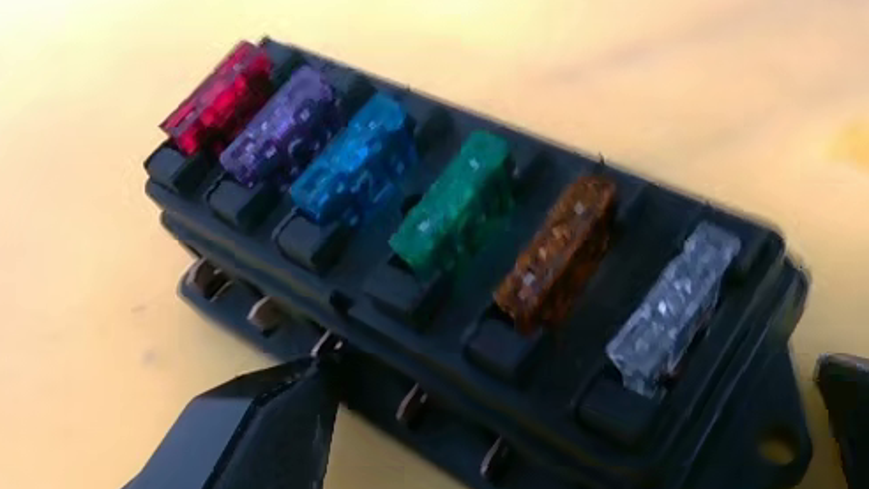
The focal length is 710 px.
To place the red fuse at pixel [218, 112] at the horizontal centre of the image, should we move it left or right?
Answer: Right.
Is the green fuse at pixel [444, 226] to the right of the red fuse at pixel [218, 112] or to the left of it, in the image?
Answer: Right.
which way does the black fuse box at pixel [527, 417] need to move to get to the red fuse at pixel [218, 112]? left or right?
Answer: Left.
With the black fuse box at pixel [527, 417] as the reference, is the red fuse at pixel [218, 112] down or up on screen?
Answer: Up.
